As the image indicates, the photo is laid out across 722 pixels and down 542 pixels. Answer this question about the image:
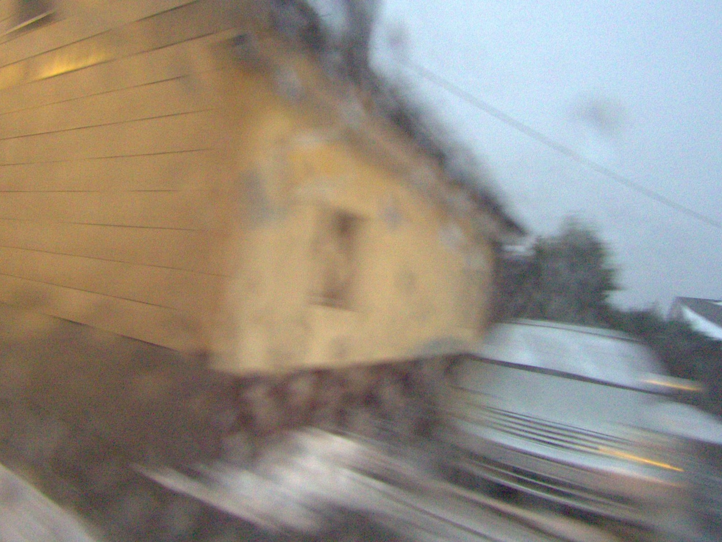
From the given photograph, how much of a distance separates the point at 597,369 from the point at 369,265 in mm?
2443

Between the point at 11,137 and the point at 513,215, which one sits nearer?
the point at 11,137

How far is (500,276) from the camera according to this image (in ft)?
34.6

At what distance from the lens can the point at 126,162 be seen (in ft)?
11.1

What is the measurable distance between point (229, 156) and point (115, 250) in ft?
3.83

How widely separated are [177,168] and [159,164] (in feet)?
0.69

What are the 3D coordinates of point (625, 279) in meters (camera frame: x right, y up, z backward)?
(6.35, -0.21, -10.79)

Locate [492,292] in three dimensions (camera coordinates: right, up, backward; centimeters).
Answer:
(276, -43, -945)

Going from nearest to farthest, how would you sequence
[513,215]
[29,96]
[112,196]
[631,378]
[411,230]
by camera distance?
1. [112,196]
2. [631,378]
3. [29,96]
4. [411,230]
5. [513,215]

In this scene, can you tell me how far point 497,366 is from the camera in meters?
4.16

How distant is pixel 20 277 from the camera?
4.08 m

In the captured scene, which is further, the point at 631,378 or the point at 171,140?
the point at 631,378

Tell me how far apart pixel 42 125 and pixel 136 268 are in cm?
201

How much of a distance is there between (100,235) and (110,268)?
0.30m

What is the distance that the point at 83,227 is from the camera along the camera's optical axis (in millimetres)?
3634

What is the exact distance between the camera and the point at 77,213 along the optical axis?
367cm

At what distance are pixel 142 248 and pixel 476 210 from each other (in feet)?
17.2

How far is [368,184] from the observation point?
4937mm

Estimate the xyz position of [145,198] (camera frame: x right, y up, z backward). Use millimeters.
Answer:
(-1576, 507, -3242)

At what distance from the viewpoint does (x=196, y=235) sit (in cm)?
298

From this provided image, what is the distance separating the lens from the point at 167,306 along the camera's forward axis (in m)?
2.98

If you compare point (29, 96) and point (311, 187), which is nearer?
point (311, 187)

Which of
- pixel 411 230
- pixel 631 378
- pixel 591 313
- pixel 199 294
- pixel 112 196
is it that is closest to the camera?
pixel 199 294
